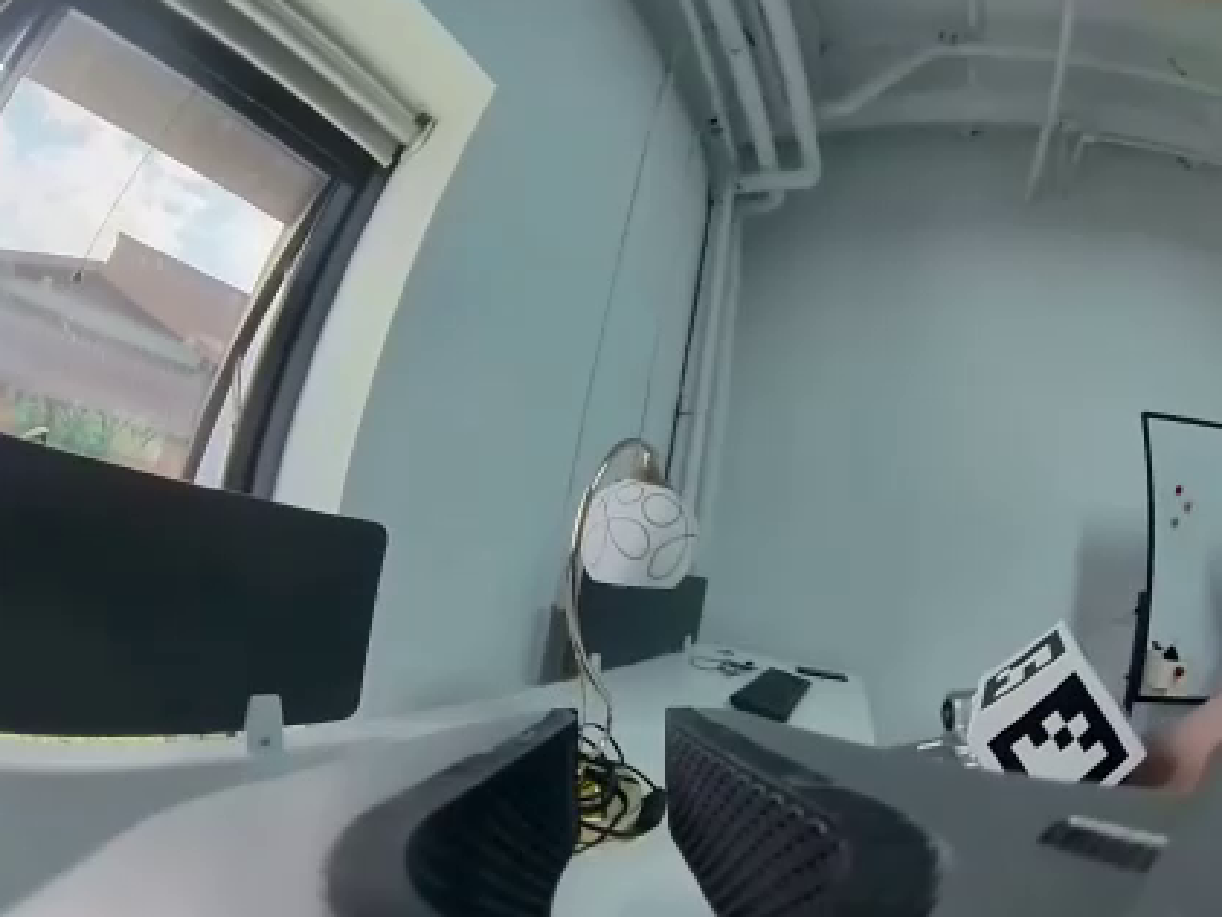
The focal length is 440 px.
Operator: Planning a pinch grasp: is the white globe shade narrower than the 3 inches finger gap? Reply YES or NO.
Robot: NO
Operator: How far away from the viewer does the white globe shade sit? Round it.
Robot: approx. 17 inches
